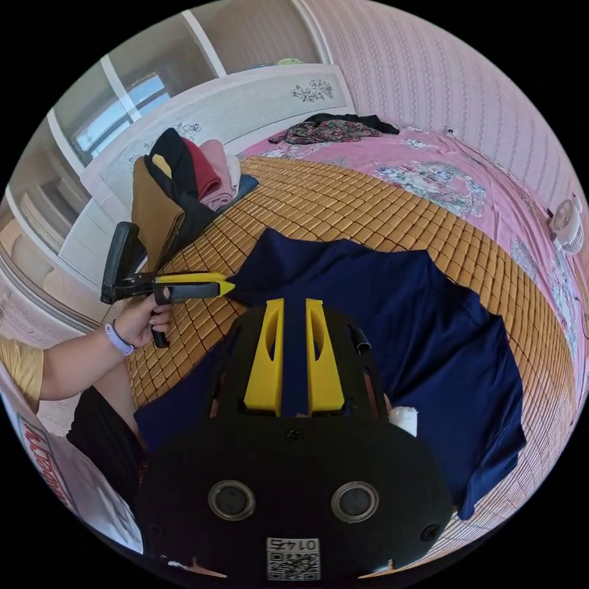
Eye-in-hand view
How far is the point at (x=389, y=205) to the point at (x=202, y=381)?
a. 97 centimetres b. 48 centimetres
Answer: b. 48 centimetres
The point at (x=334, y=191) further away than the point at (x=291, y=332)?
a. Yes b. No
Answer: a. Yes
Please identify which of the point at (x=421, y=182) and the point at (x=202, y=381) is nearest the camera.
a. the point at (x=202, y=381) b. the point at (x=421, y=182)
Answer: a. the point at (x=202, y=381)
So how far away from us is the point at (x=180, y=322) in this picture?
a. 10 centimetres b. 14 centimetres c. 20 centimetres d. 29 centimetres
Answer: d. 29 centimetres
Need depth of the point at (x=389, y=205) from the camera.
a. 21 centimetres b. 31 centimetres
Answer: b. 31 centimetres
does the point at (x=172, y=216) sit further than 21 centimetres away from the lens
a. Yes b. No
Answer: a. Yes
